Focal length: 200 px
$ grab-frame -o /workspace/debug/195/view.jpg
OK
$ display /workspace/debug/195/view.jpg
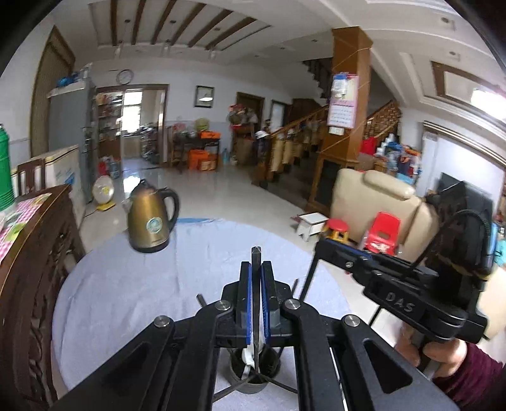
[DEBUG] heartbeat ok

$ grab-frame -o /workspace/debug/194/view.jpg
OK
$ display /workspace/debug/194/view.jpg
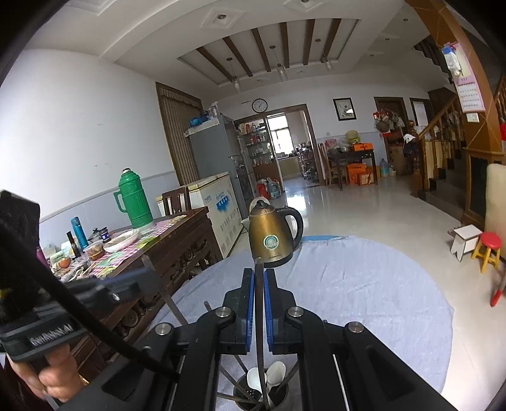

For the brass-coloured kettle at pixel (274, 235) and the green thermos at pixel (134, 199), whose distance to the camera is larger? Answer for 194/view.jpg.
green thermos
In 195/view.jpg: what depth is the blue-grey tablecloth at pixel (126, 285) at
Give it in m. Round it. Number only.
0.4
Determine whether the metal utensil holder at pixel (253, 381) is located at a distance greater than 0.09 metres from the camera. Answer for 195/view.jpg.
yes
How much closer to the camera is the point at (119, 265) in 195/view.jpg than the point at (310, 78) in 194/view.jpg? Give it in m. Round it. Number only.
3.1
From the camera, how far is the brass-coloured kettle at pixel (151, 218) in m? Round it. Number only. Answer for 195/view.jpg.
0.6
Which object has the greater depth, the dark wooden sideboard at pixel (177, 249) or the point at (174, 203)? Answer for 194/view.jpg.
point at (174, 203)
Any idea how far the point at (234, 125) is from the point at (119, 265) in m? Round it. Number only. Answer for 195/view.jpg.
5.0
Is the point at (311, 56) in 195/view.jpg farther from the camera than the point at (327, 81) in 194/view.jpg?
no
